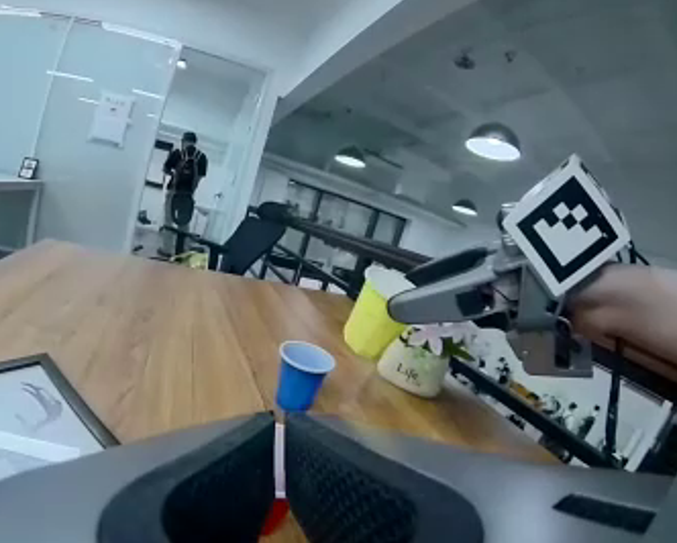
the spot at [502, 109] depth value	375 cm
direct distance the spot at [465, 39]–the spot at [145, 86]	326 cm
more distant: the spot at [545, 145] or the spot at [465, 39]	the spot at [545, 145]
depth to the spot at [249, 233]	211 cm
